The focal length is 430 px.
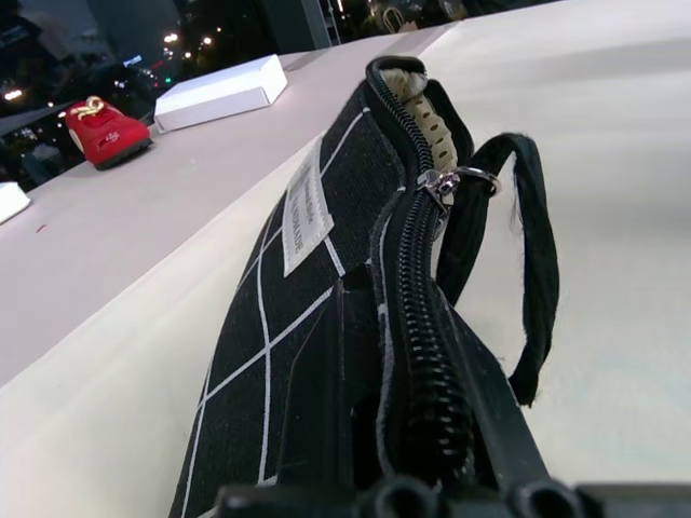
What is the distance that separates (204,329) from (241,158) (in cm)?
24.3

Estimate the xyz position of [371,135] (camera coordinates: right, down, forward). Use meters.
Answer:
(0.008, -0.038, 0.128)

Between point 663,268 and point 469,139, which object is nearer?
point 469,139

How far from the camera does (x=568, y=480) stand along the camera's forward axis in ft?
0.355

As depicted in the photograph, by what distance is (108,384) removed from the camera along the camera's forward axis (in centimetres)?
20.2

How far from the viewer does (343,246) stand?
0.406 ft

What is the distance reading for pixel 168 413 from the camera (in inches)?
6.88

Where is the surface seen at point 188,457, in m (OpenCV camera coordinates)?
(-0.055, 0.069, 0.149)

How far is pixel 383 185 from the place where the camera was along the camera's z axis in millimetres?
114

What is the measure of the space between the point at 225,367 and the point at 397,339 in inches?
4.31

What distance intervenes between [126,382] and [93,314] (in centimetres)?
8.7

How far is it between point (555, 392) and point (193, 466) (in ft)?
0.385

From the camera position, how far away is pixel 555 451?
0.377 feet

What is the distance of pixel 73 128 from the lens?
54.0cm

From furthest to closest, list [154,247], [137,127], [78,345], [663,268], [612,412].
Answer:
[137,127], [154,247], [78,345], [663,268], [612,412]

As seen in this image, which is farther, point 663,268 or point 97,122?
point 97,122

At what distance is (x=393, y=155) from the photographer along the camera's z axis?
11.5cm

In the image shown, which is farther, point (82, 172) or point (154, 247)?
point (82, 172)

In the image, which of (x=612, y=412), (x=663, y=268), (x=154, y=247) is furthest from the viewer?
(x=154, y=247)

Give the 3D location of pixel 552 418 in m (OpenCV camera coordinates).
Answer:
(0.060, 0.046, 0.122)

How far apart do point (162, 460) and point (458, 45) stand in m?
0.524

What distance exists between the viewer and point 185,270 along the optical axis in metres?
0.270

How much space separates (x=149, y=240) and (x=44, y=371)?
0.411 feet
